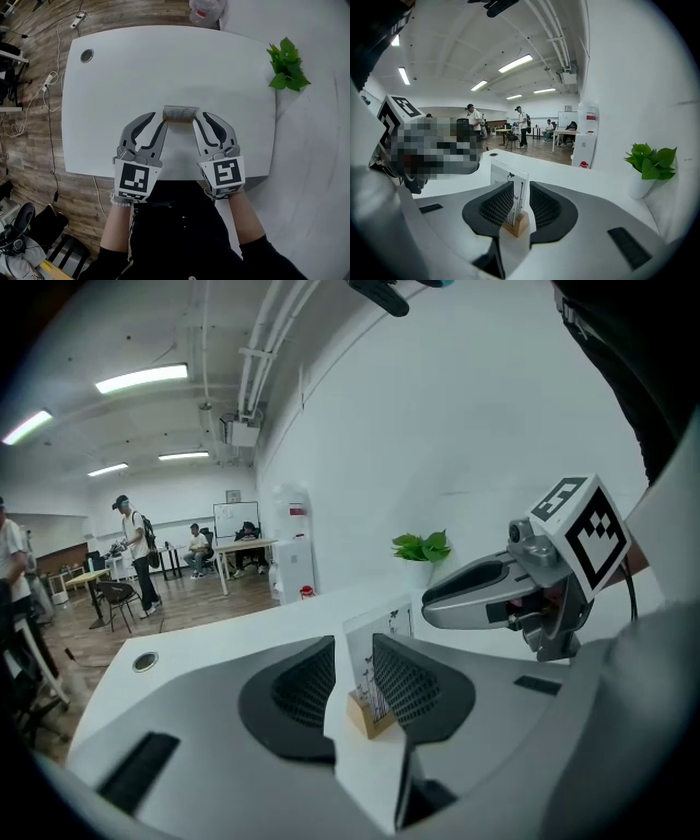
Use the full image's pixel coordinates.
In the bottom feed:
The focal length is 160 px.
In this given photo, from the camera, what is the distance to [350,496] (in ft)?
2.792

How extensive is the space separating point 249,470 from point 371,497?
4.911m

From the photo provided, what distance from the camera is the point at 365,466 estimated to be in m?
0.729

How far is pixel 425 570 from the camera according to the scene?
19.52 inches

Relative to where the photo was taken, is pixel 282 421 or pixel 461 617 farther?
pixel 282 421

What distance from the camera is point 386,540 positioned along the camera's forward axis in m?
0.695

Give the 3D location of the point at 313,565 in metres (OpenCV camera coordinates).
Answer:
(-0.331, 0.071, 1.353)

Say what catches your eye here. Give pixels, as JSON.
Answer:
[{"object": "card", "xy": [364, 658]}]

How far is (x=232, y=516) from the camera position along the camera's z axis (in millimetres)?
3405

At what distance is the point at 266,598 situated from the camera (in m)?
2.017

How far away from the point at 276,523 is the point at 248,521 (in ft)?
10.470

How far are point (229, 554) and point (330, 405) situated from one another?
10.849ft

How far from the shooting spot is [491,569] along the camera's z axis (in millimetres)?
144

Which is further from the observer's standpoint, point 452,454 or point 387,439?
point 387,439

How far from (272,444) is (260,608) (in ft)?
8.002

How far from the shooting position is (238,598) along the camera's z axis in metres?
1.993

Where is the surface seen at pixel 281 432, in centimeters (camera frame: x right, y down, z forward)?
(-92.8, -162.5, 175.2)

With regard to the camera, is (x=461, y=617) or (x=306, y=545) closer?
(x=461, y=617)
